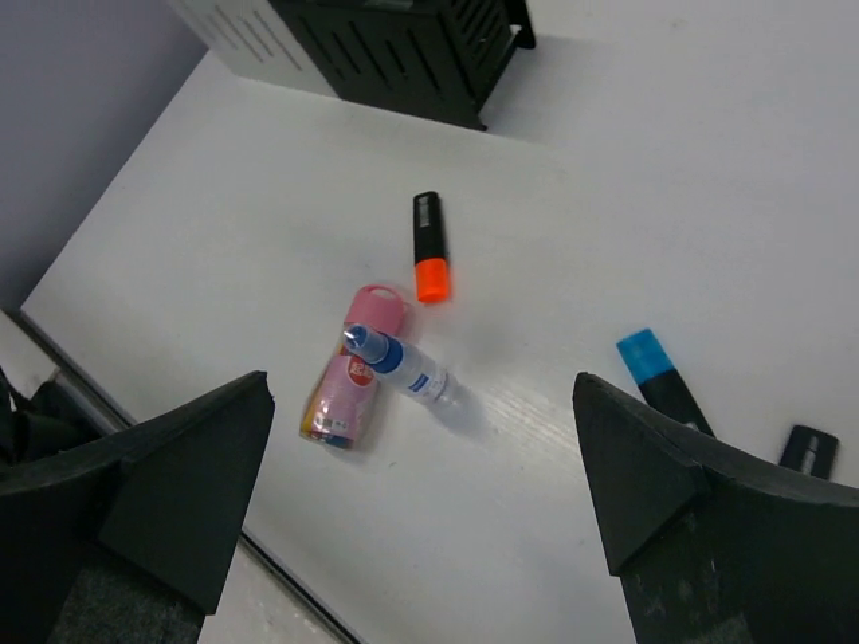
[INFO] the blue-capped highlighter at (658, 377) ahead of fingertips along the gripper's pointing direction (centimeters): 11
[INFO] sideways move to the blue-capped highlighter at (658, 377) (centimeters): right by 14
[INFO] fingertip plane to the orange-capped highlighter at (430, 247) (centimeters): 25
